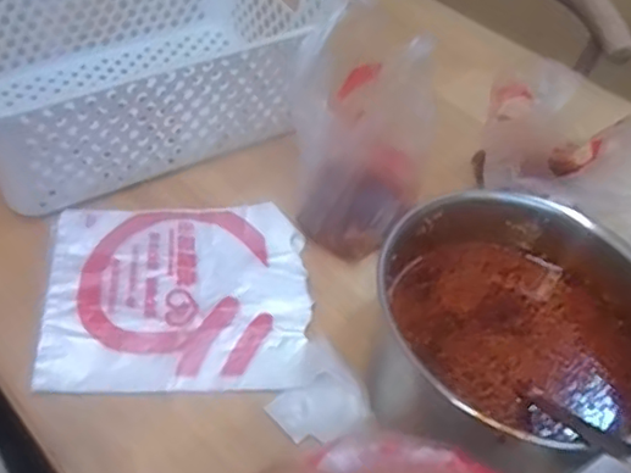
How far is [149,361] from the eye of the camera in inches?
17.42

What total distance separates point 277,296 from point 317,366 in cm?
5.8

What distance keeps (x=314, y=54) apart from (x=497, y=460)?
277 millimetres

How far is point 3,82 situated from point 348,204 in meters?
0.331

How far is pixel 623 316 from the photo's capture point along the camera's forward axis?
44.8 cm

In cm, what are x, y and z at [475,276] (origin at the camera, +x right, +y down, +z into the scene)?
(9.8, 2.4, 45.6)

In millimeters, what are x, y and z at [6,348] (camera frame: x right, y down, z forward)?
(-214, 78, 460)

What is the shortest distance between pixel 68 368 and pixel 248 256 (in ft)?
0.491

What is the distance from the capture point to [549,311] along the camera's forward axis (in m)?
0.446

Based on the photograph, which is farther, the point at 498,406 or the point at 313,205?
the point at 313,205

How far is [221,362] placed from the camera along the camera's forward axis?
45.3 cm

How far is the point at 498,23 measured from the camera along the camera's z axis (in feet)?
4.287

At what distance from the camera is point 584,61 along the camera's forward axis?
924mm

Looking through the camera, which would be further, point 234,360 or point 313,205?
point 313,205

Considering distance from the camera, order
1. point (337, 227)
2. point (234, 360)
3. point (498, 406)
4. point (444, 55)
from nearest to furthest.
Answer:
1. point (498, 406)
2. point (234, 360)
3. point (337, 227)
4. point (444, 55)

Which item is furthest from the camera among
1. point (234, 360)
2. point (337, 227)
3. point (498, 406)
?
point (337, 227)

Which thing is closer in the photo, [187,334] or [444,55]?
[187,334]

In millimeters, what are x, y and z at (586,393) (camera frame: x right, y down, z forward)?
(144, 83, 407)

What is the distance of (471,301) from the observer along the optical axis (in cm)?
44.3

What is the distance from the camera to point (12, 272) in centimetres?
48.3

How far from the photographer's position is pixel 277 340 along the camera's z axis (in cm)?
46.7

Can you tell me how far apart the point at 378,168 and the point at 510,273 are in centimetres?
11.2

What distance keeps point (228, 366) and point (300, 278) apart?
0.086 m
